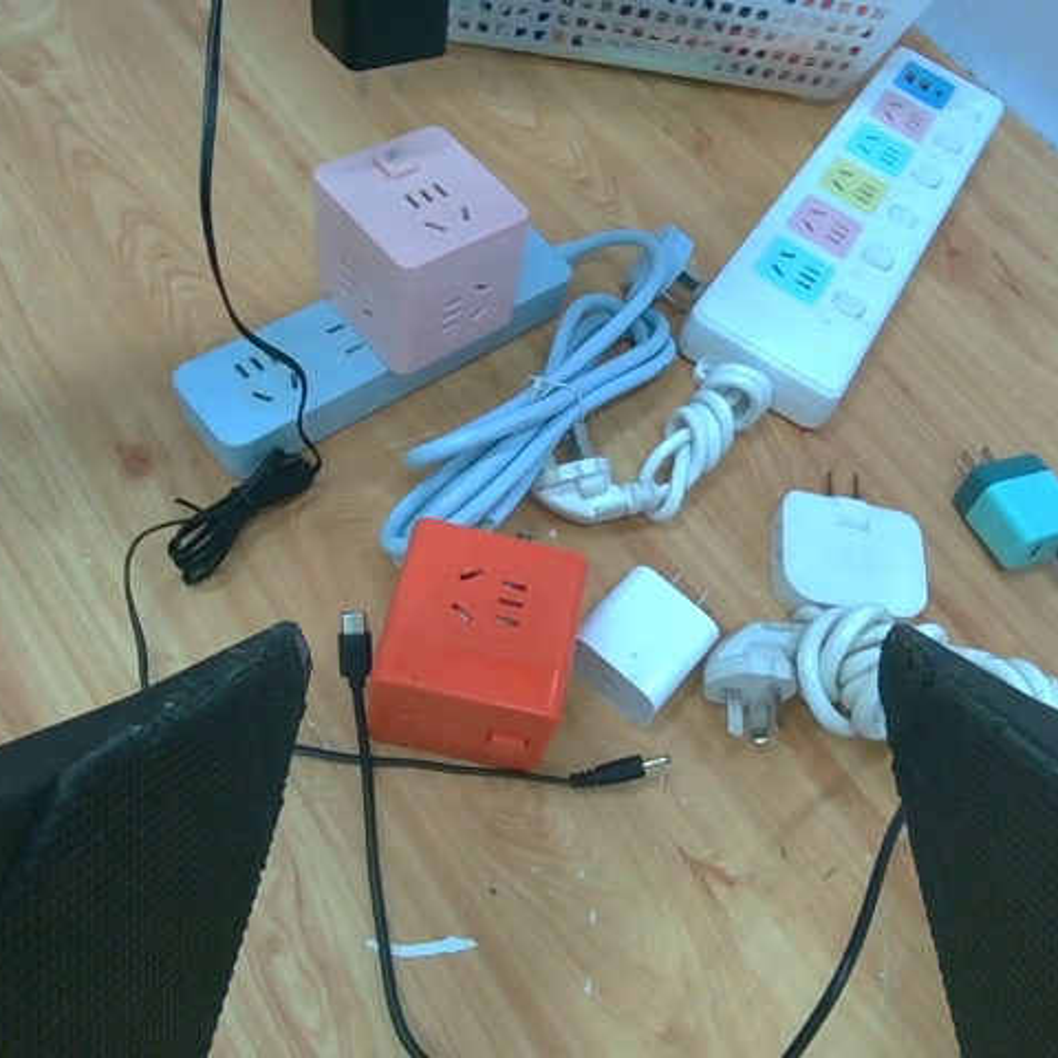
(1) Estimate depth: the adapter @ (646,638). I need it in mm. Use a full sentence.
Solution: The z-distance from the camera to the adapter @ (646,638) is 345 millimetres.
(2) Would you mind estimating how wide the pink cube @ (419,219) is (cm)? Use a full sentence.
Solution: Width-wise, the pink cube @ (419,219) comes in at 8.5 centimetres.
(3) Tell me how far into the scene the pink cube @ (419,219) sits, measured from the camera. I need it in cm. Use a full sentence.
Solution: The pink cube @ (419,219) is at a depth of 34.0 centimetres.
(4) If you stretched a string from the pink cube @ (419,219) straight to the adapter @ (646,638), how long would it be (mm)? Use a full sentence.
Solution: As the crow flies, the pink cube @ (419,219) to the adapter @ (646,638) is 172 millimetres.
